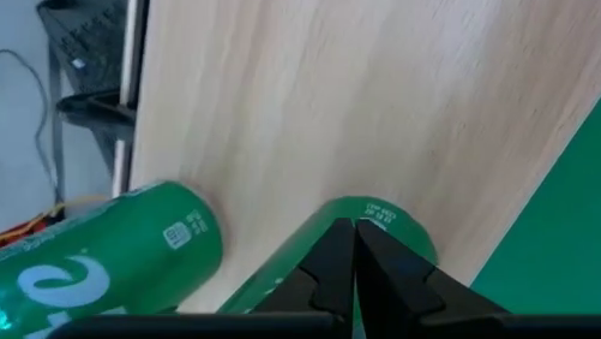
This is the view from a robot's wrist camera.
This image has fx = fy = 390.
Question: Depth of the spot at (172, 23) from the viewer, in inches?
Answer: 7.5 inches

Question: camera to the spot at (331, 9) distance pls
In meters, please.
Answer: 0.155 meters

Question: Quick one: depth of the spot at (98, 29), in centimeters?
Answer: 65.3 centimeters

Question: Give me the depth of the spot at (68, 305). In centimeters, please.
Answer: 13.9 centimeters

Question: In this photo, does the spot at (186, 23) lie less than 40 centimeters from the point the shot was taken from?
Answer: Yes

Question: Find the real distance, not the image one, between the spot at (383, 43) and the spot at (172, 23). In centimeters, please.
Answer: 10.6 centimeters

